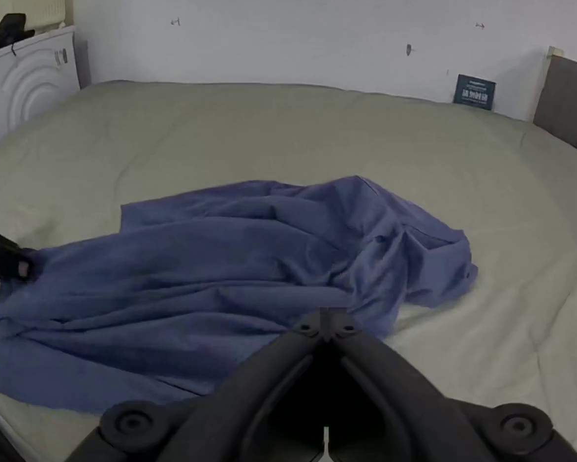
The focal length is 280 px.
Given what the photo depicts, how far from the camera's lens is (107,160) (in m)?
0.486

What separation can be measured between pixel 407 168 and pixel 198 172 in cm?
36.3

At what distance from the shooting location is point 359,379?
7.1cm

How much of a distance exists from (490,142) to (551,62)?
601 millimetres

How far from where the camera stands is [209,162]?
1.550ft

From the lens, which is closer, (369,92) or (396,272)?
(396,272)

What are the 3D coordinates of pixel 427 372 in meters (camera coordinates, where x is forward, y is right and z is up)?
(0.213, 0.118, -0.132)

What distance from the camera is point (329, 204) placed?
0.325 m

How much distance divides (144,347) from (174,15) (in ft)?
4.069

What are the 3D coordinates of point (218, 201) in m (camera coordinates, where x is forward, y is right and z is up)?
(0.365, -0.094, 0.037)

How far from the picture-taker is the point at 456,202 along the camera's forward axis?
1.255 ft

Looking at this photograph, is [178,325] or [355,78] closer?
[178,325]

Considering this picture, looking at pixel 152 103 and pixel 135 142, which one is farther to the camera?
pixel 152 103

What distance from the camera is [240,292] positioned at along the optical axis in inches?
10.37

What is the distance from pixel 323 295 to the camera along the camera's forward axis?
261 millimetres

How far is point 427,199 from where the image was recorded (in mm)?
391

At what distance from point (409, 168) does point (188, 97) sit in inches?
28.04
